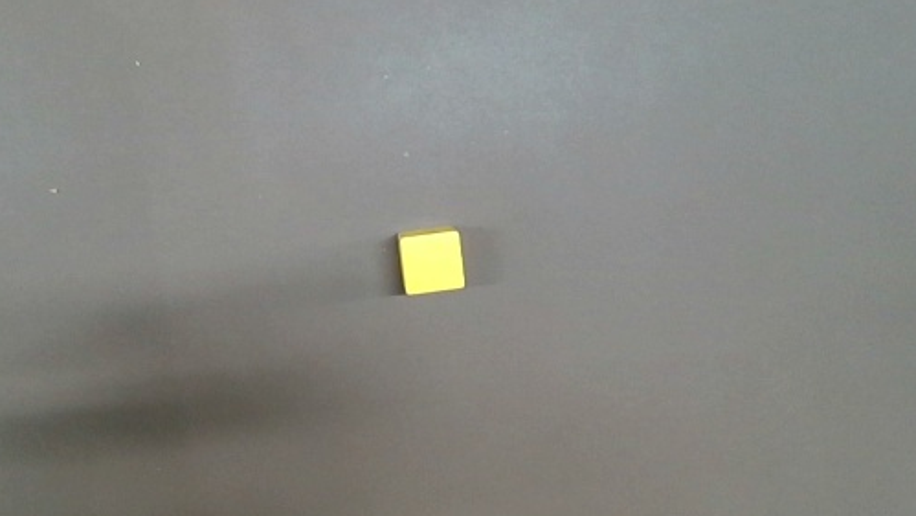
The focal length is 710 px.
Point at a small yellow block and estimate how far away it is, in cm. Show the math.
Location: (432, 254)
Edges: (428, 231), (435, 291)
Span in pixels = sqrt((435 - 428)^2 + (291 - 231)^2) = 60 px
True span ≈ 5.2 cm
Depth = focal length * true span / span in pixels = 710 * 5.2 / 60 = 61.5 cm
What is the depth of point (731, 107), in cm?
62.2
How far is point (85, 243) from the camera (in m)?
0.640
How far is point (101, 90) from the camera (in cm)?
61.5
